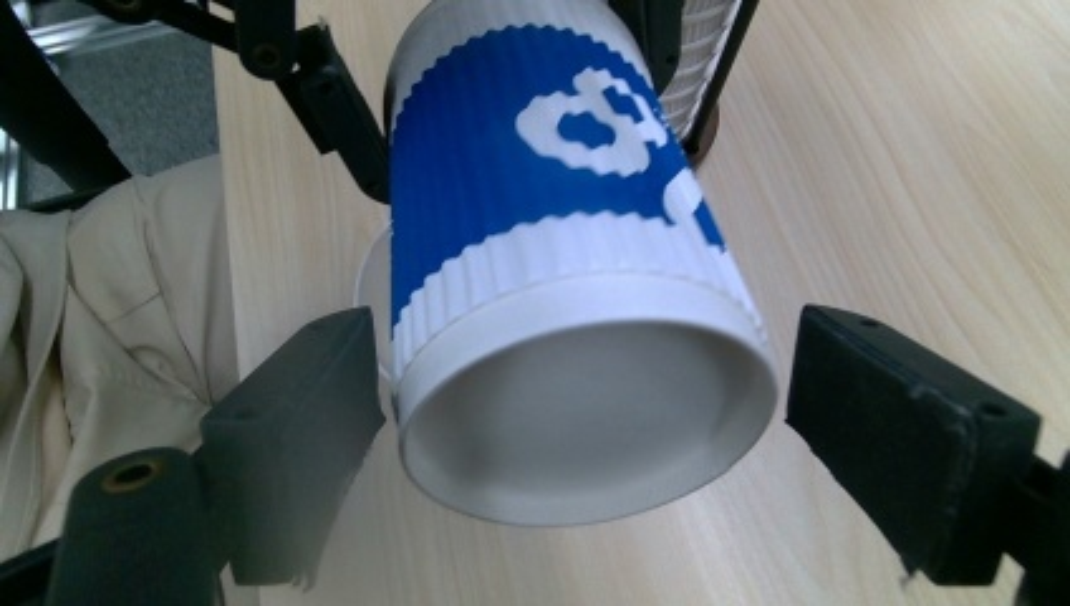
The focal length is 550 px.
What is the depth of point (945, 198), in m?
0.298
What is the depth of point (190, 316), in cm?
37.6
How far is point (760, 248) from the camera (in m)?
0.290
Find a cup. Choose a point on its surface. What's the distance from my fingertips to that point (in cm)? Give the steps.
Where the fingertips would meet: pixel (577, 333), depth ~ 11.2 cm
Cup: pixel (584, 385), depth ~ 9.7 cm
Ahead = object depth - fingertip depth = 9.7 - 11.2 = -1.5 cm
Right of the fingertips ~ 0.0 cm
Down from the fingertips ~ 0.8 cm
Distance = sqrt(ahead**2 + right**2 + down**2) = sqrt((-1.5)**2 + 0.0**2 + 0.8**2) = 1.7 cm
